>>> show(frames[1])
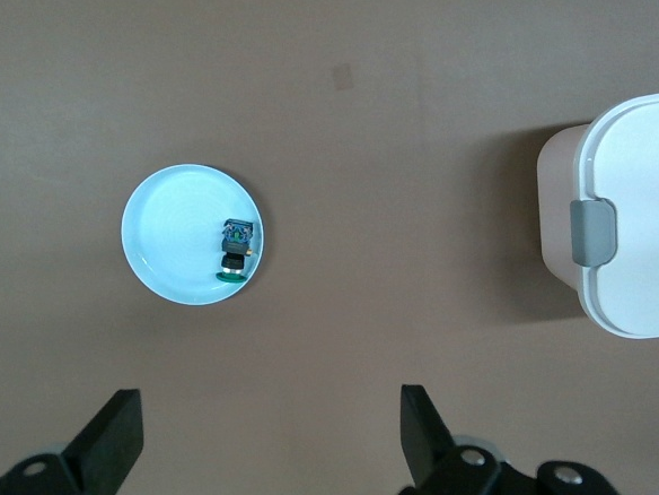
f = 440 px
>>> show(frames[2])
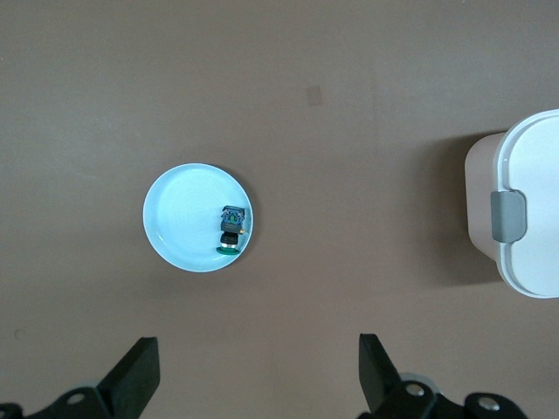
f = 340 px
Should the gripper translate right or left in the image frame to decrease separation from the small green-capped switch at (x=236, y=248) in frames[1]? Left.
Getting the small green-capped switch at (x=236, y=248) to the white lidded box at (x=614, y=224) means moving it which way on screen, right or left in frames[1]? Right.
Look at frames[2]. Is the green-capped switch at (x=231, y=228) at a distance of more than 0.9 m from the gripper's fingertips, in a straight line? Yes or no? No.
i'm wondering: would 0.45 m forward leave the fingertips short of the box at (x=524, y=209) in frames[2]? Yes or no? No.
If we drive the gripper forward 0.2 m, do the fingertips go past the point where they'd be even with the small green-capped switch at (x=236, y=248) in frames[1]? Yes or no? No.
